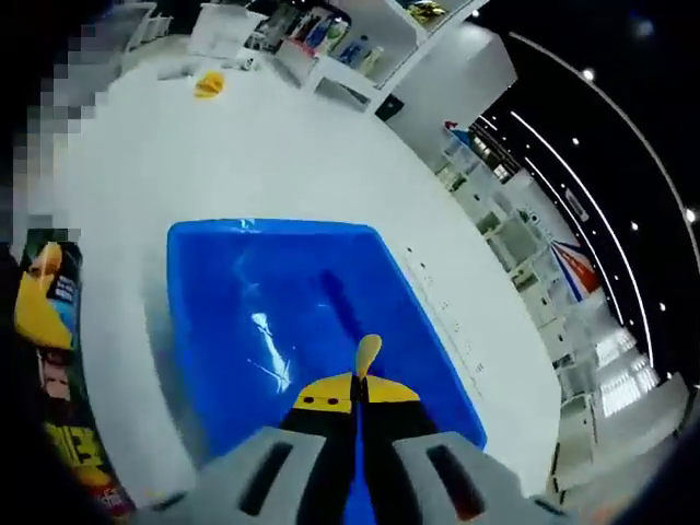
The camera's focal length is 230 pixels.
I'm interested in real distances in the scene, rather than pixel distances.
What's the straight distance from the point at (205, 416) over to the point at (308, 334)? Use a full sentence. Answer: The distance separating the point at (205, 416) and the point at (308, 334) is roughly 129 mm.
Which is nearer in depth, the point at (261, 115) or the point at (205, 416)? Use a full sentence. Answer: In the depth comparison of the point at (261, 115) and the point at (205, 416), the closer one is the point at (205, 416).
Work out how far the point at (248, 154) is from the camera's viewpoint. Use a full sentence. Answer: The z-distance from the camera to the point at (248, 154) is 285 mm.
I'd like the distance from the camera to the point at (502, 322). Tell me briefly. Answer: The point at (502, 322) is at a depth of 477 mm.
